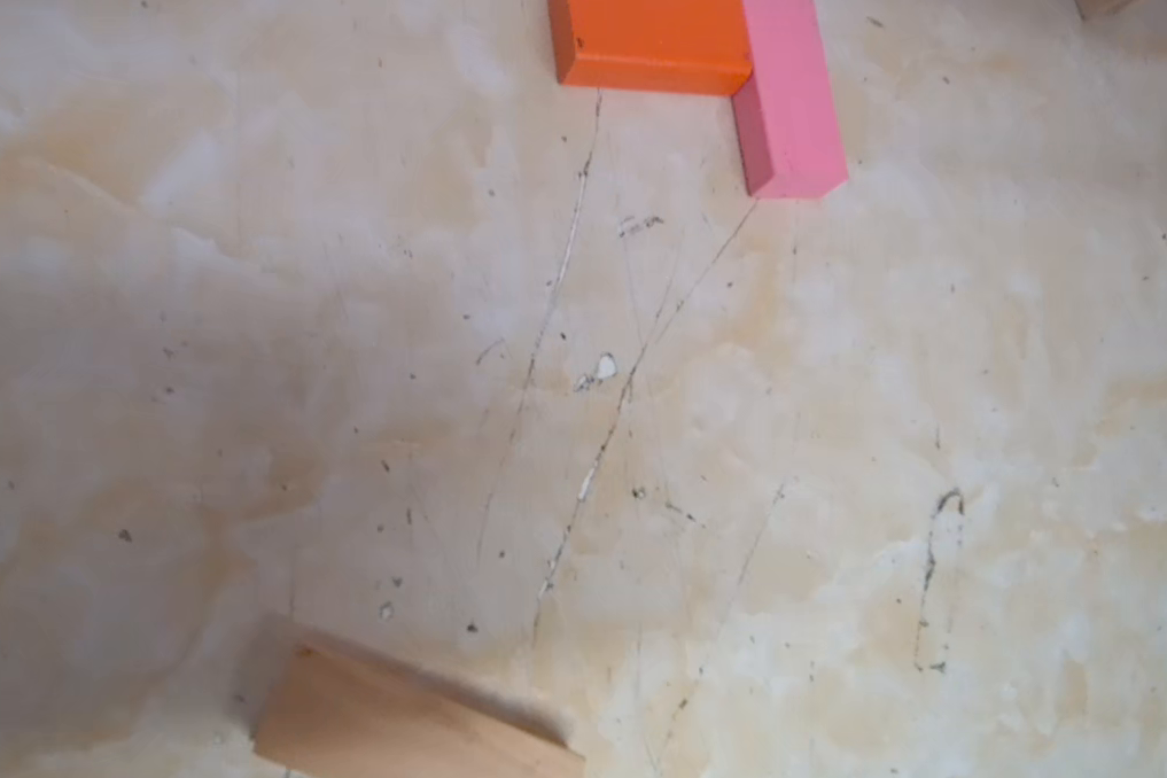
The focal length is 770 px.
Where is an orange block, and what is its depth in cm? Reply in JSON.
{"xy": [637, 30], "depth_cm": 23.1}
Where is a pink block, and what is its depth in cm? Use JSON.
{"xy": [782, 106], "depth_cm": 24.4}
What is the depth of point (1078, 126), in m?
0.31
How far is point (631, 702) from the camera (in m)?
0.21
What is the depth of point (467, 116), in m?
0.23
